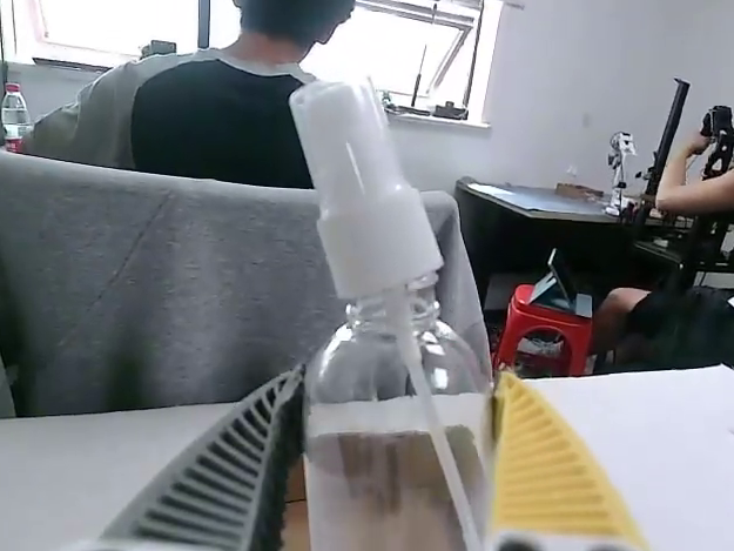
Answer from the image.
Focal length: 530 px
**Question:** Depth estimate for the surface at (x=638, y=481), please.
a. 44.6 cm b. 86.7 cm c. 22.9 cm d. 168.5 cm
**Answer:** a

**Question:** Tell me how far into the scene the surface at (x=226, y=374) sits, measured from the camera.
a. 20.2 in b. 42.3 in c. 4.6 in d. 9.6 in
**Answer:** a

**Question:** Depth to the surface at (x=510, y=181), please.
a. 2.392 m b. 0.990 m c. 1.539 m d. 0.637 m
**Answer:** a

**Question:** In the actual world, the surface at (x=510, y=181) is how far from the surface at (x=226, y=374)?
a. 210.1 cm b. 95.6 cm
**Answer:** a

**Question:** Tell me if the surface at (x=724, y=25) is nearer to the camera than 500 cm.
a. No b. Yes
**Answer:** b

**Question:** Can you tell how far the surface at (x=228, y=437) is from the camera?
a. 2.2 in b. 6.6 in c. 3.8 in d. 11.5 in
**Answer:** c

